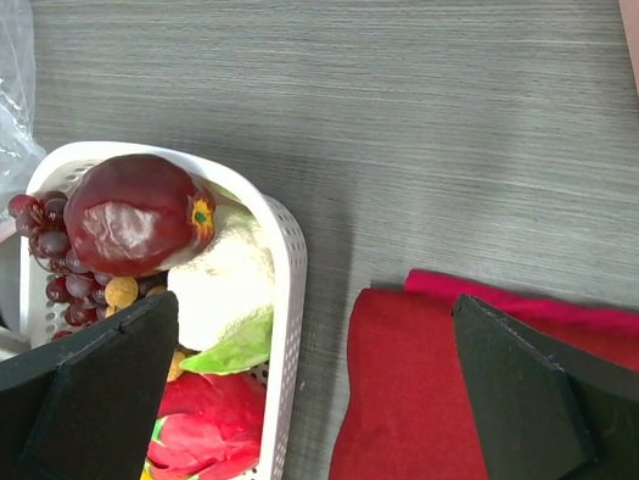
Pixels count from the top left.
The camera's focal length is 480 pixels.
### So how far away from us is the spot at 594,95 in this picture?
Around 29.6 centimetres.

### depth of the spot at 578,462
Around 7.6 centimetres.

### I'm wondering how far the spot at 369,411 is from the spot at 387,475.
Approximately 5.0 centimetres.

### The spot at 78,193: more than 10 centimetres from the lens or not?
yes

